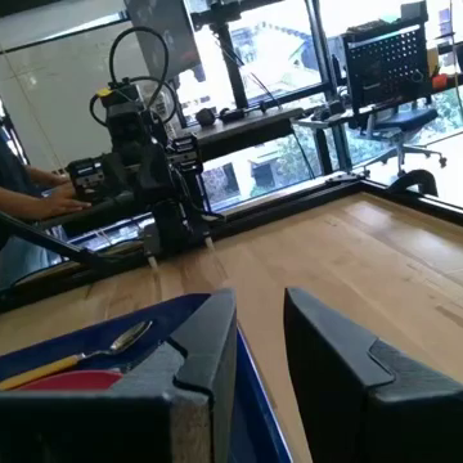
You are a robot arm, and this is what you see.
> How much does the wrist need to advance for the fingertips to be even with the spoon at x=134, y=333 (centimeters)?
33 cm ahead.
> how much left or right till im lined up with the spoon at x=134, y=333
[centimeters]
12 cm to the left to line up with the spoon at x=134, y=333.
